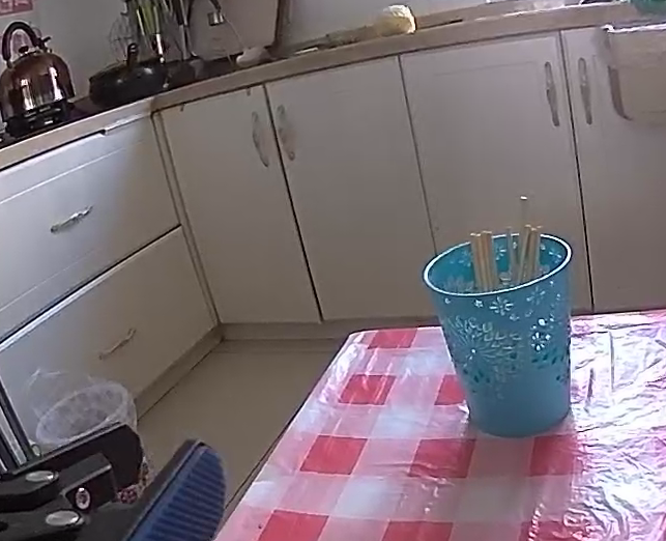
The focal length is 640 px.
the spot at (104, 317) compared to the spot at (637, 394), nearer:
the spot at (637, 394)
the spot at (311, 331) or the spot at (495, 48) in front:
the spot at (495, 48)
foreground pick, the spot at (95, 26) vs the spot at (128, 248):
the spot at (128, 248)
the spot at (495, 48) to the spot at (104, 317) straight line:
114 cm
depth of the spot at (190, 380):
182 cm
